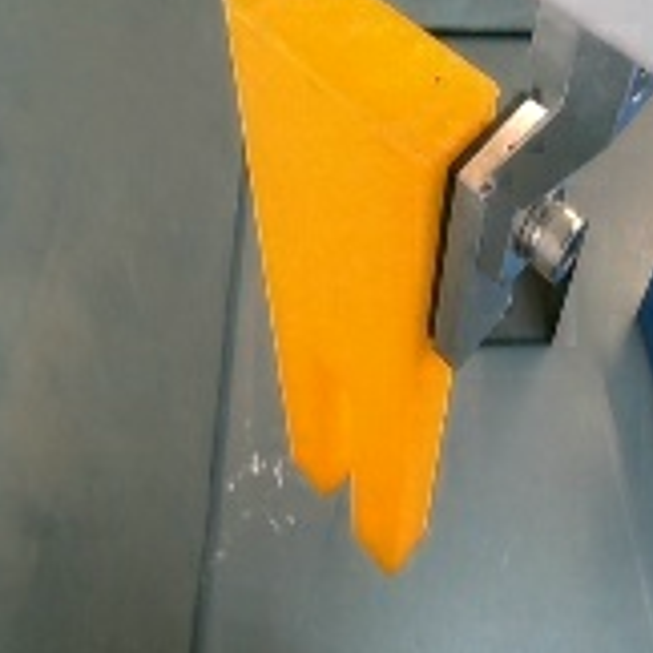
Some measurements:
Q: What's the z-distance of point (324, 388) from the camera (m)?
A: 0.193 meters
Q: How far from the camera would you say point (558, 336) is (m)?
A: 0.432 meters
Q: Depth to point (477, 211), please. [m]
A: 0.104 meters
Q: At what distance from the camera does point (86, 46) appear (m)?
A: 0.432 meters
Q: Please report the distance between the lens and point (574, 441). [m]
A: 0.392 meters
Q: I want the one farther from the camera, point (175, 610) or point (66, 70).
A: Point (66, 70)
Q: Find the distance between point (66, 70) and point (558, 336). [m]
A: 0.354 meters
